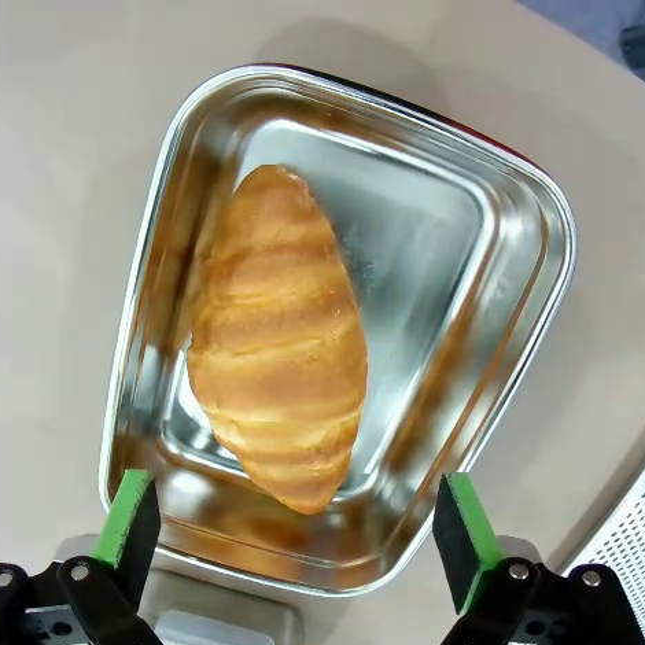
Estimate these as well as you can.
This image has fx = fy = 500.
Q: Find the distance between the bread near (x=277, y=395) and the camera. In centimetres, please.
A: 16.8
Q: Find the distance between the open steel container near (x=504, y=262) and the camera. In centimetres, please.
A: 17.3
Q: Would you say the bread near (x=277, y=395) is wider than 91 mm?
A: No
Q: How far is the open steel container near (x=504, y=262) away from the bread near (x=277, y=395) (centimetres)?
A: 9.6
